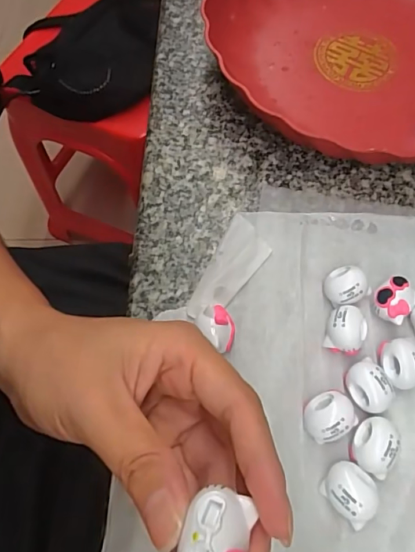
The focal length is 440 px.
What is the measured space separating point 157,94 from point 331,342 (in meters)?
0.219

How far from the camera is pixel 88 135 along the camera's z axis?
663 mm

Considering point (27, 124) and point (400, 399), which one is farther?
point (27, 124)

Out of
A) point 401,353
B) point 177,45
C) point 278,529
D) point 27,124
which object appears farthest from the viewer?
point 27,124

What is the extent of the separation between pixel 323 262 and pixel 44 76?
534 millimetres

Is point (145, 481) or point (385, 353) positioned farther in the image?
point (385, 353)

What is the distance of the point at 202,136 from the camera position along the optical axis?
1.019 feet

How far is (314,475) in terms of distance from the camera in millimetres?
238

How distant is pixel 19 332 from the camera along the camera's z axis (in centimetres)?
19.7

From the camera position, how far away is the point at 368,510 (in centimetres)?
21.8

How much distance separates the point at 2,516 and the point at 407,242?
0.970ft

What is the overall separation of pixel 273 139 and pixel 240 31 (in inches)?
4.23

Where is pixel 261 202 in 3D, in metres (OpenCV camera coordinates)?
(0.037, -0.050, 0.291)

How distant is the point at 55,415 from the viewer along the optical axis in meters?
0.171

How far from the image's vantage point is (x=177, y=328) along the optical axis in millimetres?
185

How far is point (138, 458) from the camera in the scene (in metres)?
0.159

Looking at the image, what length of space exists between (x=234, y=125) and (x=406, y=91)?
0.140 m

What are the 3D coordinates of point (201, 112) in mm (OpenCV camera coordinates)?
(-4, -124, 319)

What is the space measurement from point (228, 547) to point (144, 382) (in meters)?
0.060

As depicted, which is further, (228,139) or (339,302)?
(228,139)

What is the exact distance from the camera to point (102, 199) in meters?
1.310

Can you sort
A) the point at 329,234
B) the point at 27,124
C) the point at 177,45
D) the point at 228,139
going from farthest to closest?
the point at 27,124
the point at 177,45
the point at 228,139
the point at 329,234

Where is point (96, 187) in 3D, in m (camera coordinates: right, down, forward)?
(-0.315, -0.264, 1.288)
